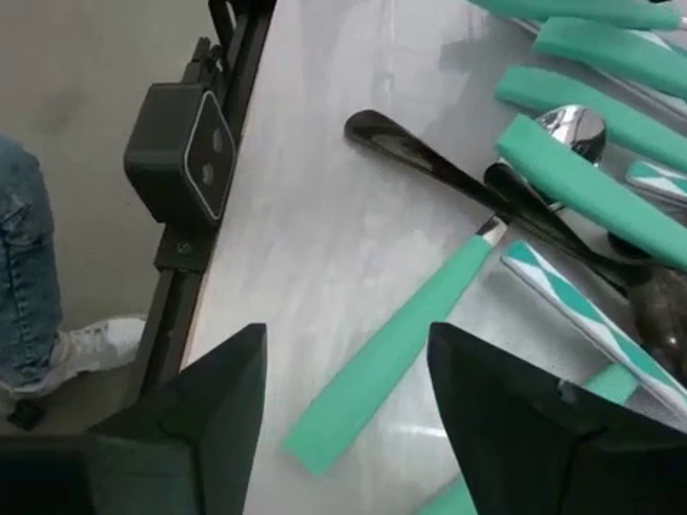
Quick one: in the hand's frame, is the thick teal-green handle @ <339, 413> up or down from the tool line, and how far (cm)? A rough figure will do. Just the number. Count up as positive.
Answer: -5
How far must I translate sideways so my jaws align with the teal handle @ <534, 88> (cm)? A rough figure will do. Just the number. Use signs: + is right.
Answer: +10
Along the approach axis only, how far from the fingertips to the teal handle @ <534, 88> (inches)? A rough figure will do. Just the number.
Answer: 6
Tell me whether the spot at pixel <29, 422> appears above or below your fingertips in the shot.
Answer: below
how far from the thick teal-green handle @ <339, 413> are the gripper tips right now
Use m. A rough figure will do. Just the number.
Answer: 0.06
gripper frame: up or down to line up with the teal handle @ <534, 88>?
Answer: up
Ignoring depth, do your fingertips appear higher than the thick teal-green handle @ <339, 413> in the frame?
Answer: yes
